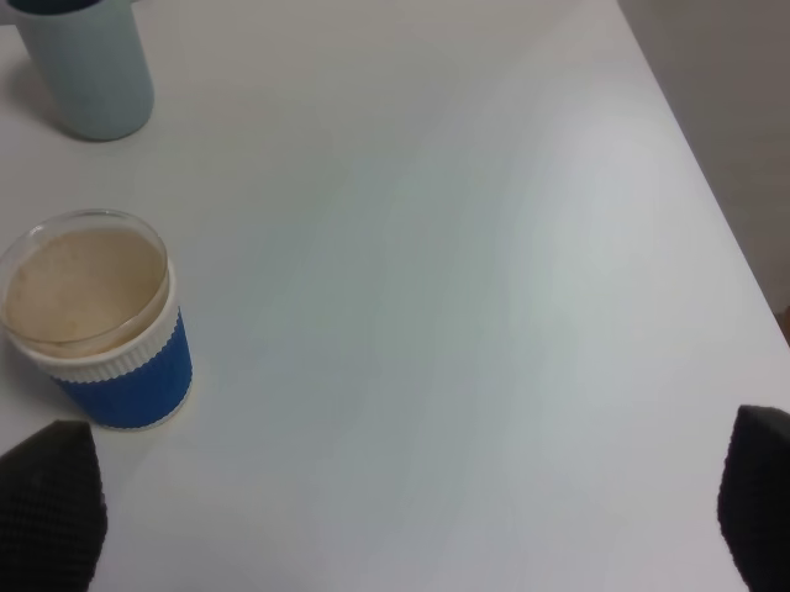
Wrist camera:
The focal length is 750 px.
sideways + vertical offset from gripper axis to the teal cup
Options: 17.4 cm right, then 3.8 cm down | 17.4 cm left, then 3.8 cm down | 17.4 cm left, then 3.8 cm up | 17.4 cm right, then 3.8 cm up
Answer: 17.4 cm left, then 3.8 cm up
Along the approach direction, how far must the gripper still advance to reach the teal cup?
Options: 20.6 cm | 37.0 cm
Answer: 37.0 cm
